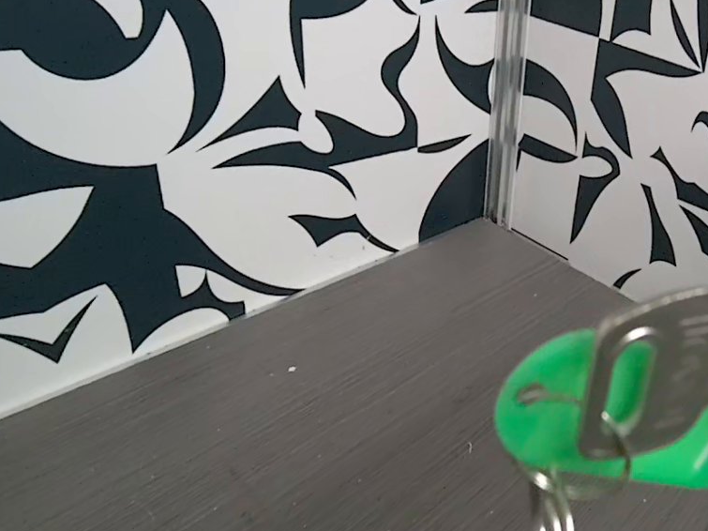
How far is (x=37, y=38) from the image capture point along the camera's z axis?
24.65 inches

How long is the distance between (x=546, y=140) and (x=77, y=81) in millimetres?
577

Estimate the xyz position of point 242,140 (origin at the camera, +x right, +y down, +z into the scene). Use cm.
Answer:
(-11.0, -13.1, 75.8)

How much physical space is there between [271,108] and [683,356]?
721mm

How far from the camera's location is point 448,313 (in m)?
0.792

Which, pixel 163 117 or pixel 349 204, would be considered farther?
pixel 349 204

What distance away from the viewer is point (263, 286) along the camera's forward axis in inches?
33.26

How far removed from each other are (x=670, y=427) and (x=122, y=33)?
2.171 feet

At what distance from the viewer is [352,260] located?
0.908 meters

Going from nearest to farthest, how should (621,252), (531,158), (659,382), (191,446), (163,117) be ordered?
(659,382) < (191,446) < (163,117) < (621,252) < (531,158)

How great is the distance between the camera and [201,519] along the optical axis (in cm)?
58.2

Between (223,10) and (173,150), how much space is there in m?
0.141

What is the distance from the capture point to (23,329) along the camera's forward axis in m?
0.718

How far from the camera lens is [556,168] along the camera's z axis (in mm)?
909

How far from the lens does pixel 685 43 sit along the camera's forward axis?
0.680 meters

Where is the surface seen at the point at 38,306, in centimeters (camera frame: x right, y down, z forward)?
(-27.2, 3.1, 71.6)

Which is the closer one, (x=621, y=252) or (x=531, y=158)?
(x=621, y=252)

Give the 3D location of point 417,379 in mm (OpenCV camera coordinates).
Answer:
(74, 113, 696)

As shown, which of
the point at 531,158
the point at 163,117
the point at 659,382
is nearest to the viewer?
the point at 659,382

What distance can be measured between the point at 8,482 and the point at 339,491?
26.0 cm

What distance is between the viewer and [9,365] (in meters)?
0.723

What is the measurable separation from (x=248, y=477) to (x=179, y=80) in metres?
0.361

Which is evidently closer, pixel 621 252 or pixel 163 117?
pixel 163 117
